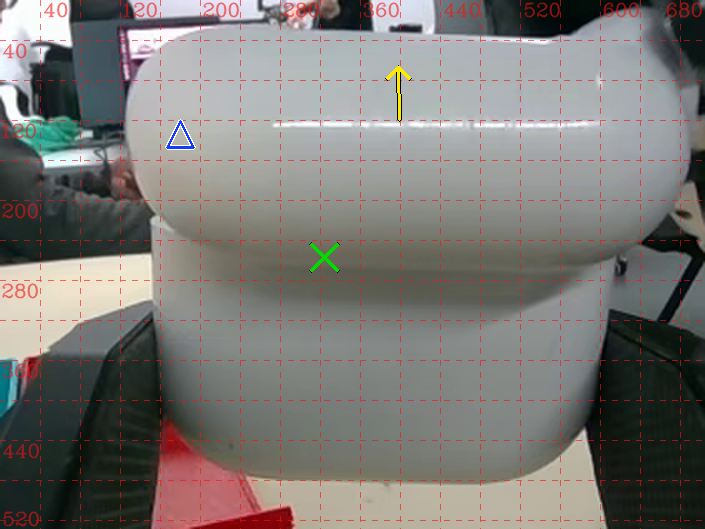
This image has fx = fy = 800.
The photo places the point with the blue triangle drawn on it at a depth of 7 cm.
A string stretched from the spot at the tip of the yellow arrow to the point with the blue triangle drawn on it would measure 2 cm.
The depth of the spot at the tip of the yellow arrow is 8 cm.
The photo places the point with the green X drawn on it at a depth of 8 cm.
